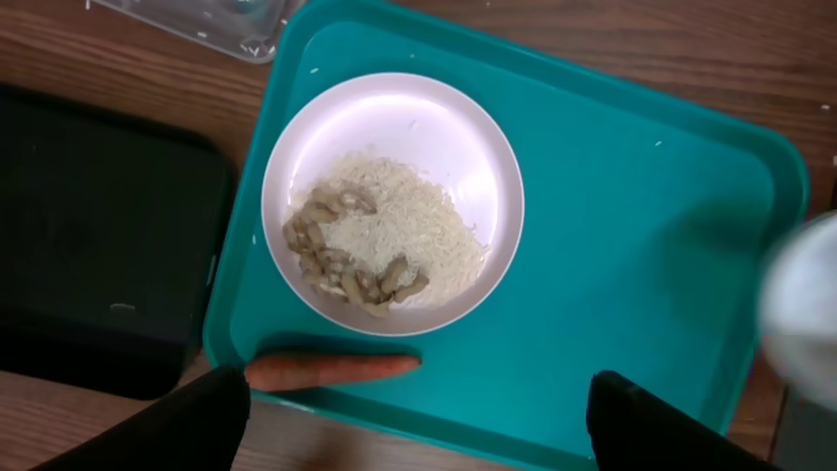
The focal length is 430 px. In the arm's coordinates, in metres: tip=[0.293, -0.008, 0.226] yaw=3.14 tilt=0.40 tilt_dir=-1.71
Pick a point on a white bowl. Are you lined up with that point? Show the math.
White bowl: pixel (394, 113)
Where the gripper would land: (401, 265)
Error right in the image ~ -0.006 m
Error up in the image ~ 0.110 m
Image right, in the arm's axes = (cos(yaw), sin(yaw)) = (cos(3.14), sin(3.14)) = (-1.000, 0.002)
Image up, in the arm's axes = (-sin(yaw), cos(yaw)) = (-0.002, -1.000)
Move = error right * image right + error up * image up = -0.006 * (-1.000, 0.002) + 0.110 * (-0.002, -1.000) = (0.006, -0.110) m
New position = tip + move = (0.293, -0.008) + (0.006, -0.110) = (0.299, -0.118) m
Length of the move = sqrt(0.006**2 + (-0.110)**2) = 0.110 m
Lined up (within 0.02 m)? 0.110 >= 0.02, so no
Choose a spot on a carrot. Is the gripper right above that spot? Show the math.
Carrot: pixel (280, 372)
Where the gripper would land: (401, 265)
Error right in the image ~ -0.086 m
Error up in the image ~ -0.075 m
Image right, in the arm's axes = (cos(yaw), sin(yaw)) = (cos(3.14), sin(3.14)) = (-1.000, 0.002)
Image up, in the arm's axes = (-sin(yaw), cos(yaw)) = (-0.002, -1.000)
Move = error right * image right + error up * image up = -0.086 * (-1.000, 0.002) + (-0.075) * (-0.002, -1.000) = (0.086, 0.075) m
New position = tip + move = (0.293, -0.008) + (0.086, 0.075) = (0.379, 0.067) m
Length of the move = sqrt(0.086**2 + 0.075**2) = 0.114 m
Lined up (within 0.02 m)? 0.114 >= 0.02, so no
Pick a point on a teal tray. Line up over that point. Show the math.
Teal tray: pixel (667, 185)
Where the gripper would land: (401, 265)
Error right in the image ~ 0.207 m
Error up in the image ~ 0.061 m
Image right, in the arm's axes = (cos(yaw), sin(yaw)) = (cos(3.14), sin(3.14)) = (-1.000, 0.002)
Image up, in the arm's axes = (-sin(yaw), cos(yaw)) = (-0.002, -1.000)
Move = error right * image right + error up * image up = 0.207 * (-1.000, 0.002) + 0.061 * (-0.002, -1.000) = (-0.207, -0.061) m
New position = tip + move = (0.293, -0.008) + (-0.207, -0.061) = (0.086, -0.069) m
Length of the move = sqrt((-0.207)**2 + (-0.061)**2) = 0.216 m
Lined up already (within 0.02 m)? 0.216 >= 0.02, so no
